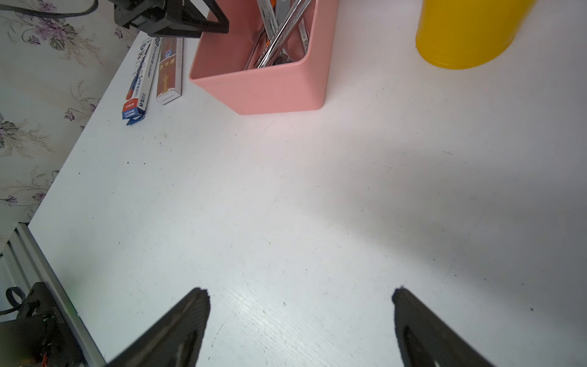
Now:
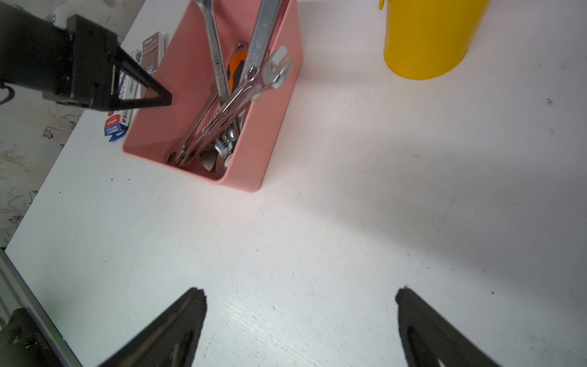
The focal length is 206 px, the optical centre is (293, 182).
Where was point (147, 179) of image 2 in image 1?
[162, 165]
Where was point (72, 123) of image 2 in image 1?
[93, 106]
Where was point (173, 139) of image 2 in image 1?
moved
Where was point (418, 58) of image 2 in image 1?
[457, 43]
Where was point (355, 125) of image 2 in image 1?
[381, 116]
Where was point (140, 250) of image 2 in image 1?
[153, 235]
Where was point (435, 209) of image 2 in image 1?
[468, 212]
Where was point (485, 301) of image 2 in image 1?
[522, 317]
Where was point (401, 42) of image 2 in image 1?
[440, 25]
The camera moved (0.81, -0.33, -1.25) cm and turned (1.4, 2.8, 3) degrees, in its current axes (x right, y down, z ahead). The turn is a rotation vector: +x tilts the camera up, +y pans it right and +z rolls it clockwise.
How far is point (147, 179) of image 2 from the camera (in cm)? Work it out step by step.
Match in image 1: (162, 165)
Lens distortion: small
Without the rotation = (162, 165) rotated by (-1.4, -2.8, -3) degrees = (147, 177)
Shift in y = 177 - 179 = -2 px, too small to triangulate
Depth ≈ 35.2 cm
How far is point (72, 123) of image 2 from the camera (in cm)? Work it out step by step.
Match in image 1: (93, 106)
Lens distortion: small
Without the rotation = (93, 106) rotated by (-1.4, -2.8, -3) degrees = (70, 119)
Shift in y = 119 - 123 = -4 px, too small to triangulate
Depth ≈ 51.3 cm
